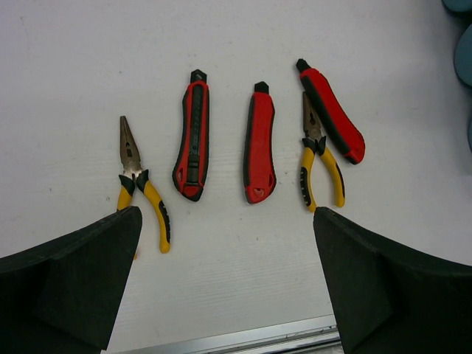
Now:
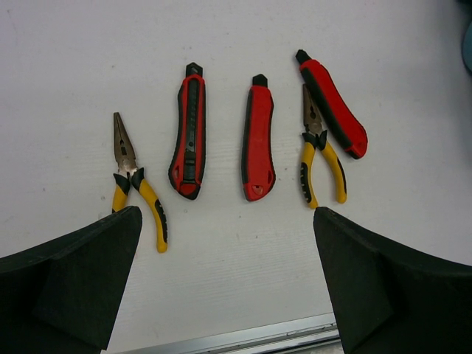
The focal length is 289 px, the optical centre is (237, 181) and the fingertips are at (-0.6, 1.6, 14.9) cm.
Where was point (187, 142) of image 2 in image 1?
[191, 146]
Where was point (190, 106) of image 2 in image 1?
[194, 111]
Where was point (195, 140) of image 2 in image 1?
[199, 144]
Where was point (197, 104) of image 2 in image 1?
[201, 109]
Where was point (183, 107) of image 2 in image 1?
[187, 112]
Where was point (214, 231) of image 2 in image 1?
[216, 232]
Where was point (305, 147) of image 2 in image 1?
[305, 152]
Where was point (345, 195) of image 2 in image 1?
[343, 199]
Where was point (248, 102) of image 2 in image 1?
[250, 108]
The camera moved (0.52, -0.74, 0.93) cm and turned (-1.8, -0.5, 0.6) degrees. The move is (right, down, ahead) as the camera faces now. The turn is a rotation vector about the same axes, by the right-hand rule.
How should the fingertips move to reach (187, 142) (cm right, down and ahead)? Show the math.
Match in image 1: (191, 146)
Lens distortion: small
Corrected for the turn = (191, 146) rotated by (1.8, 0.5, -0.6) degrees = (193, 137)
Parallax in x = 193 - 187 = 6 px, too small to triangulate
Depth by eye ≈ 32.1 cm
Right of the camera = (x - centre x) * depth / focal length = (187 - 237) * 32.1 / 289 = -5.6 cm
Down from the camera = (y - centre y) * depth / focal length = (142 - 181) * 32.1 / 289 = -4.3 cm
From the fingertips = (right, down, depth) - fingertips = (-5.6, -4.3, 32.1) - (-0.6, 1.6, 14.9) = (-5.0, -5.9, 17.2) cm
If I closed now, would that point be between the fingertips? no
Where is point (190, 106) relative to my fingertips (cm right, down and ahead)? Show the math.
Match in image 1: (194, 111)
Lens distortion: small
Corrected for the turn = (194, 111) rotated by (1.8, 0.5, -0.6) degrees = (195, 102)
Parallax in x = 195 - 190 = 5 px, too small to triangulate
Depth by eye ≈ 32.4 cm
Right of the camera = (x - centre x) * depth / focal length = (190 - 237) * 32.4 / 289 = -5.3 cm
Down from the camera = (y - centre y) * depth / focal length = (106 - 181) * 32.4 / 289 = -8.4 cm
From the fingertips = (right, down, depth) - fingertips = (-5.3, -8.4, 32.4) - (-0.6, 1.6, 14.9) = (-4.7, -10.0, 17.5) cm
If I closed now, would that point be between the fingertips? no
